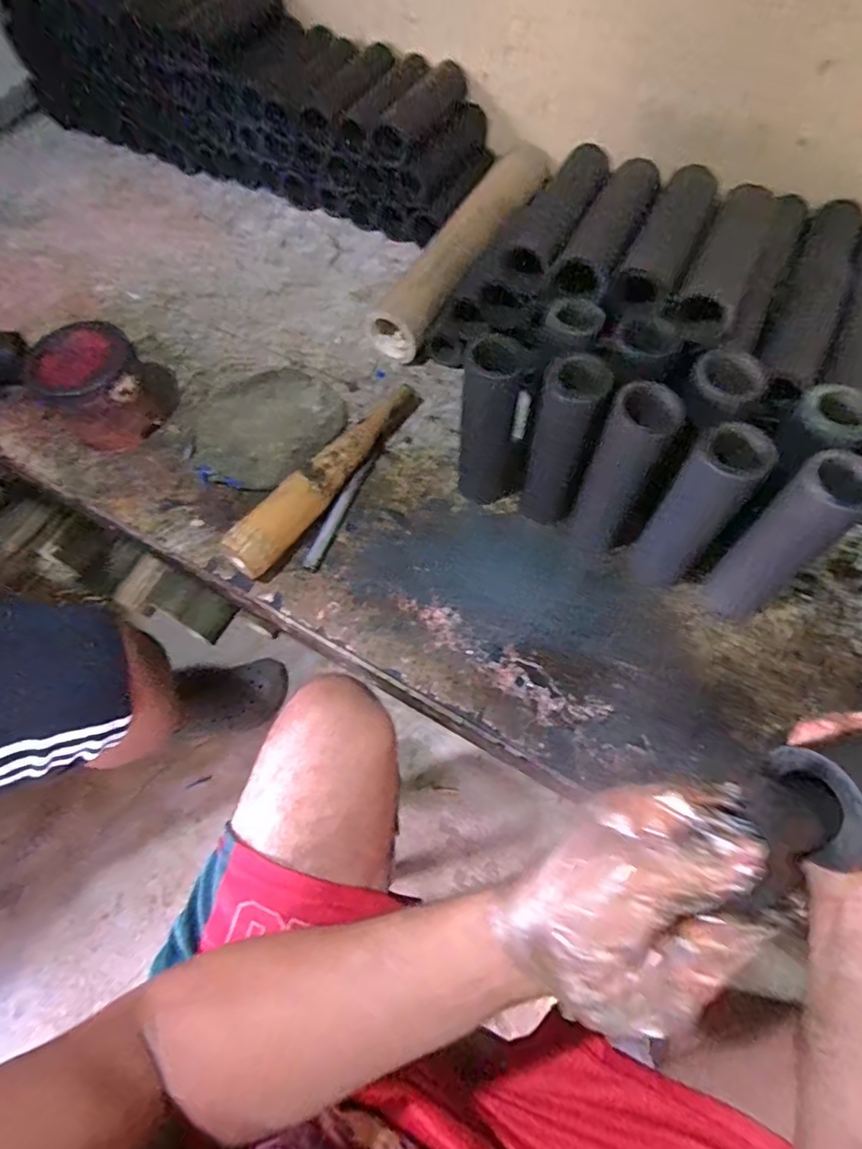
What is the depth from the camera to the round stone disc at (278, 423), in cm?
64.4
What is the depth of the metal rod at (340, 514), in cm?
59.2
